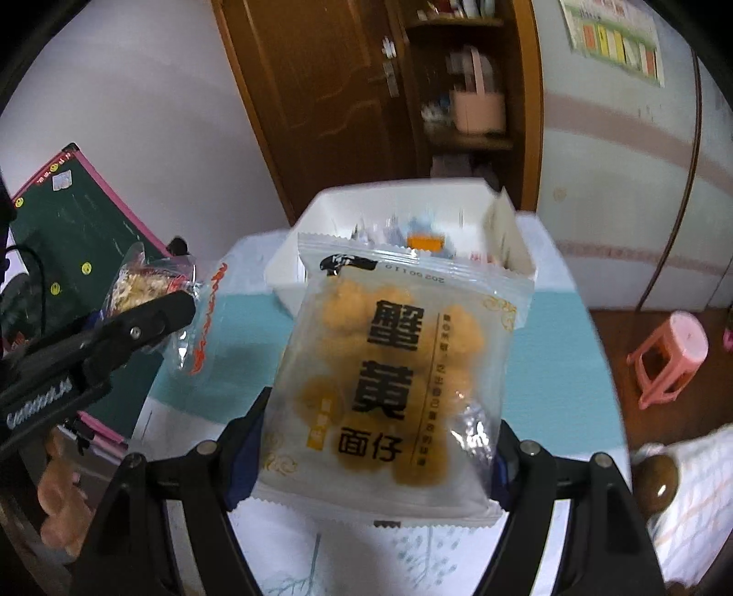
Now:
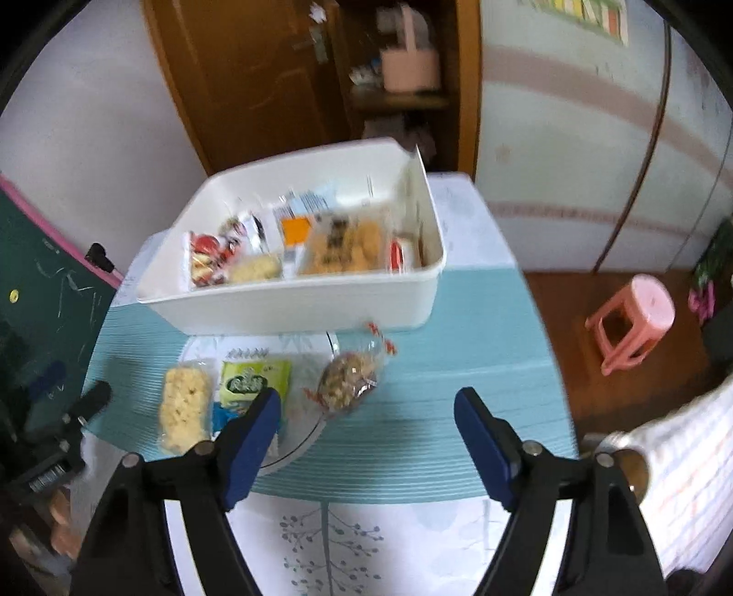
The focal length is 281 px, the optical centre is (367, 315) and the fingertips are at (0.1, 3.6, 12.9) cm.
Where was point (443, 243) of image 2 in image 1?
[535, 262]
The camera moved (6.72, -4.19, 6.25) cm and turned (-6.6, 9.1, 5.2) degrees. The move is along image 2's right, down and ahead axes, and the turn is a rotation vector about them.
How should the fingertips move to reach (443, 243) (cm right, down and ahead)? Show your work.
In image 1: (535, 262)
Lens distortion: too large to triangulate
Depth by eye ≈ 19.3 cm
Right of the camera ≈ 5.5 cm
Down from the camera ≈ -5.2 cm
Offset = (right, down, depth) - fingertips = (5.5, -5.2, 19.3) - (0.1, 3.6, 12.9) = (5.4, -8.8, 6.4) cm
Between the fingers? no
